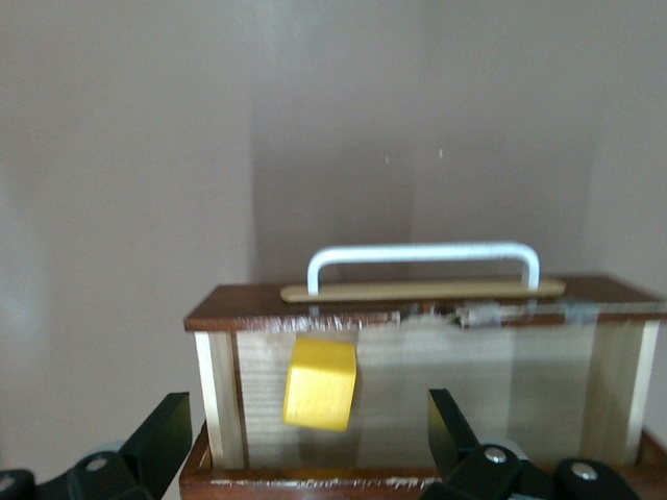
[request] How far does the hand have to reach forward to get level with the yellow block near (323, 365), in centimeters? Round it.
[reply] 12 cm
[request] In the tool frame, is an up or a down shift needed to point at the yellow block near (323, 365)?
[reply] Down
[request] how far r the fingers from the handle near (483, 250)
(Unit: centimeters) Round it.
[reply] 17 cm
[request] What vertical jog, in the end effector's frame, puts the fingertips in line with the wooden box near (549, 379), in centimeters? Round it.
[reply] 7 cm down
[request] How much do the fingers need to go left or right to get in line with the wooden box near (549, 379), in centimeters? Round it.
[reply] 19 cm to the right
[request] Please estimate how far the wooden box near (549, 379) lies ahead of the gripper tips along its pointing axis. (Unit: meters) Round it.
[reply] 0.17 m
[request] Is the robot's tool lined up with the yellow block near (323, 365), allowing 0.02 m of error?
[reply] No
